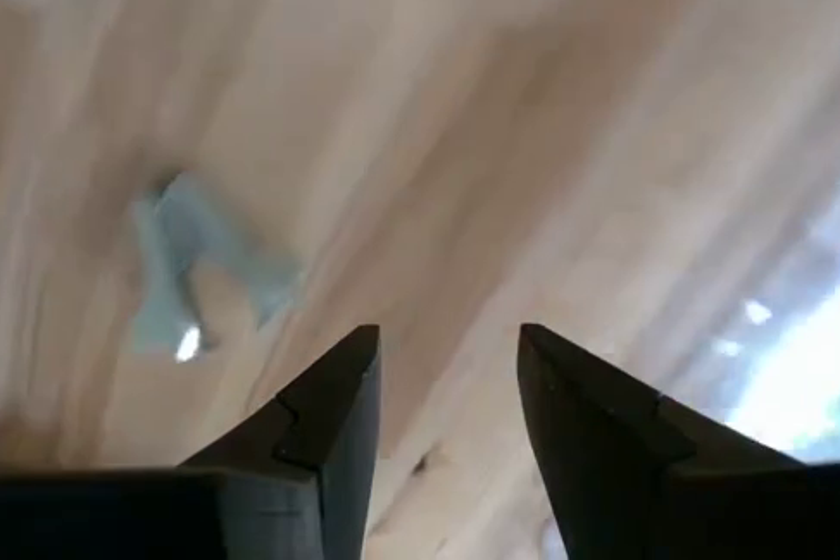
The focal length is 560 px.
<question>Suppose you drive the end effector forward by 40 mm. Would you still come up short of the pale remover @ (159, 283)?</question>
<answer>yes</answer>
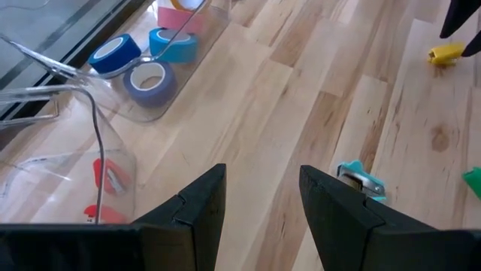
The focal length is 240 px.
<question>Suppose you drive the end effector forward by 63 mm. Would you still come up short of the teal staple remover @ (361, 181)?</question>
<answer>yes</answer>
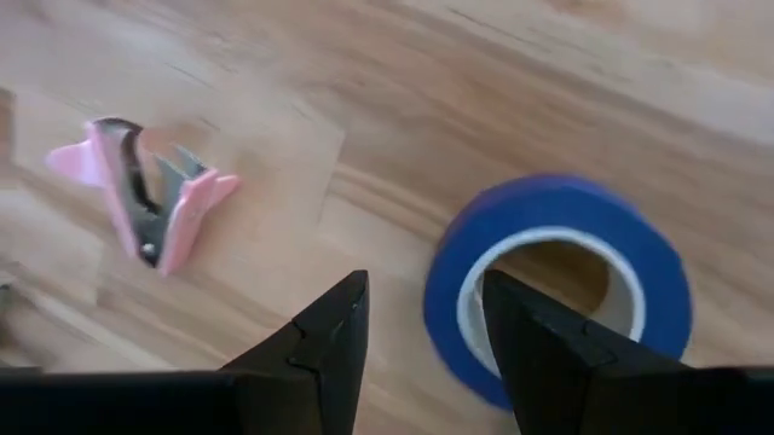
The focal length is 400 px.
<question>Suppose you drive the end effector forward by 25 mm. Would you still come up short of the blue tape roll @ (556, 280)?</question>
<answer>no</answer>
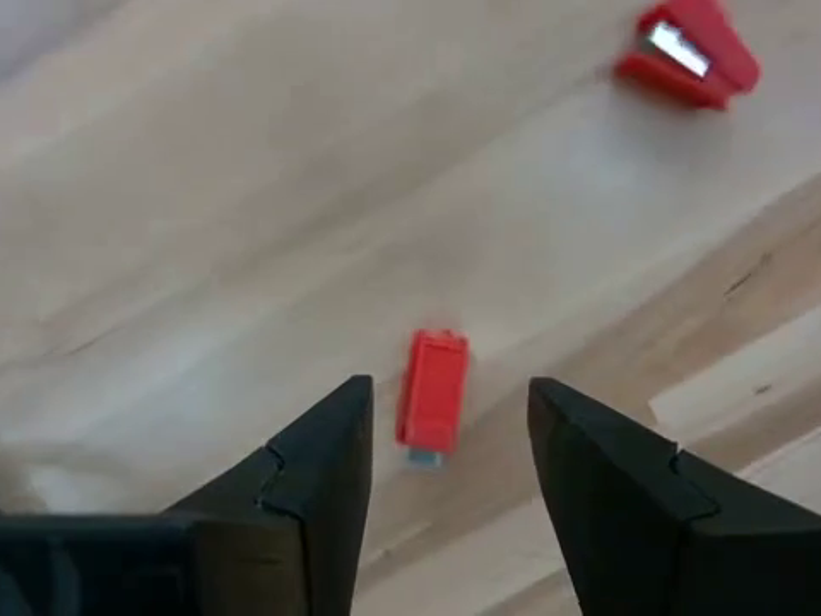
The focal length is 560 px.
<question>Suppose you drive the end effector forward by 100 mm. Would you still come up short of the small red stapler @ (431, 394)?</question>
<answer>no</answer>
